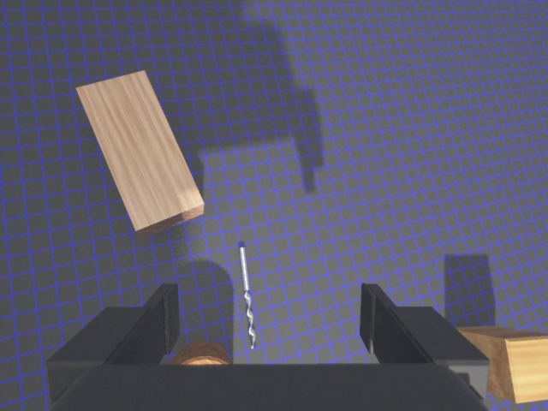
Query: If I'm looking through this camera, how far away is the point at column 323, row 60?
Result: 26.0 centimetres.
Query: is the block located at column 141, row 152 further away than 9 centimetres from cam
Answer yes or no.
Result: Yes.
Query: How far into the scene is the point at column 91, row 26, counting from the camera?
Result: 22.2 centimetres.
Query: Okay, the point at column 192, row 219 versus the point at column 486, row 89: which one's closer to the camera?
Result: The point at column 192, row 219.
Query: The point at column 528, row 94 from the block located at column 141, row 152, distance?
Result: 34.5 centimetres.
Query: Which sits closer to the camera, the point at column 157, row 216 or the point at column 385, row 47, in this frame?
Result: The point at column 157, row 216.
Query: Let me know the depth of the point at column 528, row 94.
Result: 30.5 centimetres.
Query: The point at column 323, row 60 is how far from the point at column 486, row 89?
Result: 15.7 centimetres.
